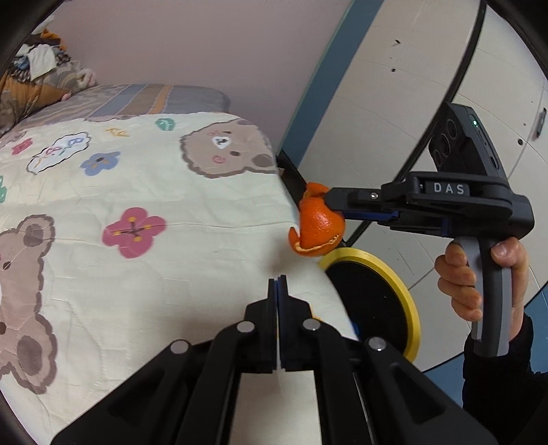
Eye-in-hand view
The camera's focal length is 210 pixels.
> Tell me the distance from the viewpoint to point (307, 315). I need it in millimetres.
Somewhere near 91mm.
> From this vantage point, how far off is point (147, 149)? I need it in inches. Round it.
12in, roughly.
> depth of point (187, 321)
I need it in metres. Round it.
0.17m from the camera.
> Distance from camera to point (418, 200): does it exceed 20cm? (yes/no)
No.
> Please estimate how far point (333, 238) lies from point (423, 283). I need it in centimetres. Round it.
~78cm
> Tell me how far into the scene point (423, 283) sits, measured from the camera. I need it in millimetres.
Its depth is about 671mm.
